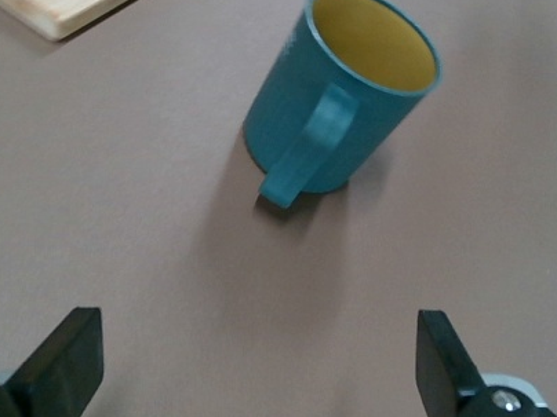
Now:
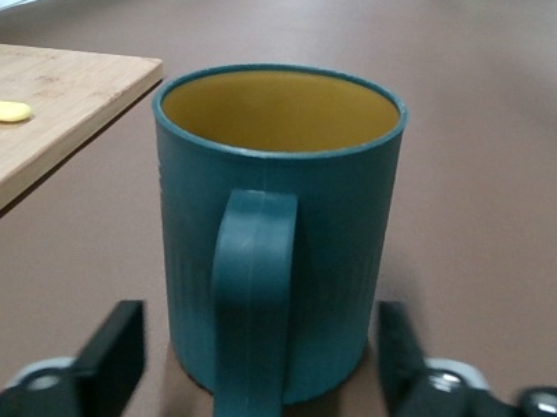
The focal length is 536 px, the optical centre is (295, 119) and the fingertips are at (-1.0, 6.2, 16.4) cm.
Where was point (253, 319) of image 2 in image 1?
[312, 151]
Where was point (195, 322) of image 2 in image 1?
[268, 133]
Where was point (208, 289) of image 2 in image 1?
[296, 126]
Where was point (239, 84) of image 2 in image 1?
[359, 6]
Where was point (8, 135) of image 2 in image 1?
out of view
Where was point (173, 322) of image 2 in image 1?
[249, 124]
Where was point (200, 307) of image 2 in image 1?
[277, 128]
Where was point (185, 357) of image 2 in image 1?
[253, 147]
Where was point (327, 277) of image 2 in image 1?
[351, 143]
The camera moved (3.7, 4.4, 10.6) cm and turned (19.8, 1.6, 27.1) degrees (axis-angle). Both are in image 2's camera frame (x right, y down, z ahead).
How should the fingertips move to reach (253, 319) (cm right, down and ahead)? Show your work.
Same point in image 1: (312, 151)
Lens distortion: small
Without the rotation = (312, 151) rotated by (-19.8, -1.6, -27.1) degrees = (358, 332)
Shift in x = 358 - 253 = 105 px
Pixels from centre = 358 - 295 = 63 px
Depth = (focal length · move right - pixels from centre · move ahead) / shift = (536 · 3.7 - 63 · 10.6) / 105 = (1983.2 - 667.8) / 105 = 1315.4 / 105 = 12.5 cm
Right of the camera = (x - centre x) · depth / focal length = (253 - 295) · 12.5 / 536 = -1.0 cm
Down from the camera = (y - centre y) · depth / focal length = (319 - 119) · 12.5 / 536 = 4.7 cm
Offset = (right, down, depth) - fingertips = (-1.0, 4.7, 12.5) - (-1.0, 6.2, 16.4) = (0.0, -1.5, -3.9) cm
Would the fingertips close on that exact spot? no
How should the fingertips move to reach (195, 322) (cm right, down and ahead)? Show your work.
Same point in image 1: (268, 133)
Lens distortion: small
Without the rotation = (268, 133) rotated by (-19.8, -1.6, -27.1) degrees = (307, 336)
Shift in x = 307 - 195 = 112 px
Pixels from centre = 307 - 295 = 12 px
Depth = (focal length · move right - pixels from centre · move ahead) / shift = (536 · 3.7 - 12 · 10.6) / 112 = (1983.2 - 127.2) / 112 = 1856 / 112 = 16.6 cm
Right of the camera = (x - centre x) · depth / focal length = (195 - 295) · 16.6 / 536 = -3.1 cm
Down from the camera = (y - centre y) · depth / focal length = (322 - 119) · 16.6 / 536 = 6.3 cm
Offset = (right, down, depth) - fingertips = (-3.1, 6.3, 16.6) - (-1.0, 6.2, 16.4) = (-2.1, 0.1, 0.2) cm
Would the fingertips close on that exact spot? maybe
